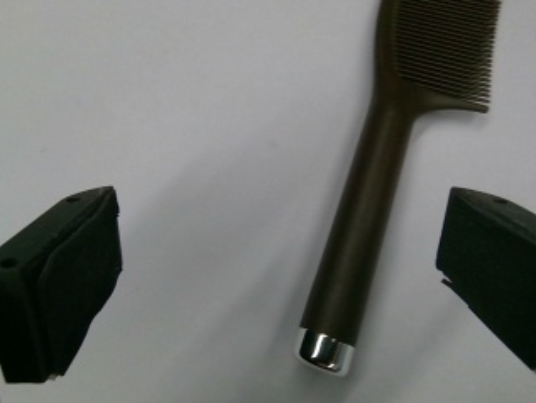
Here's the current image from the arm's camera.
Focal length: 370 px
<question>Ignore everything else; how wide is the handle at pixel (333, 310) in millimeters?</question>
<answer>17 millimeters</answer>
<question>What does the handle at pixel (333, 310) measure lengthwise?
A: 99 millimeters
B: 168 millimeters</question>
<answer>A</answer>
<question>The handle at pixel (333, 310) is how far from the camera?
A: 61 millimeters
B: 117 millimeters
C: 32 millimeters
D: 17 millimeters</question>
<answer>B</answer>
